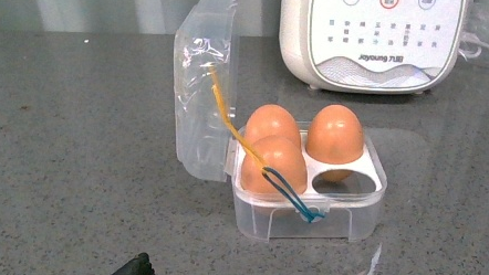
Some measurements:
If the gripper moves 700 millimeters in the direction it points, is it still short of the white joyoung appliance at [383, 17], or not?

No.

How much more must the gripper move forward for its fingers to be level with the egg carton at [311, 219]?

Depth-wise, along the approach, the egg carton at [311, 219] lies in front of the fingers by 144 millimeters.

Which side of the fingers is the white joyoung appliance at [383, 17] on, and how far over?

The side-to-side move that centers the gripper on the white joyoung appliance at [383, 17] is 80 millimeters right.

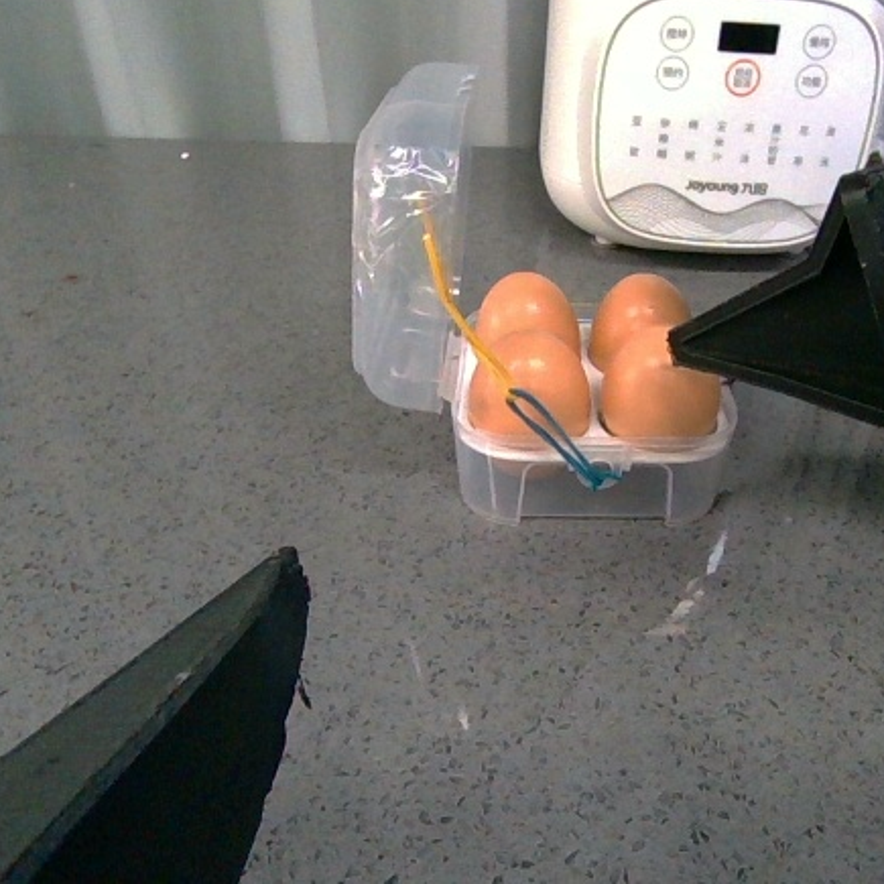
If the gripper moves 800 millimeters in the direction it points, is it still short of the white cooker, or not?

No.

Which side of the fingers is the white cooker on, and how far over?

The side-to-side move that centers the gripper on the white cooker is 76 millimeters right.

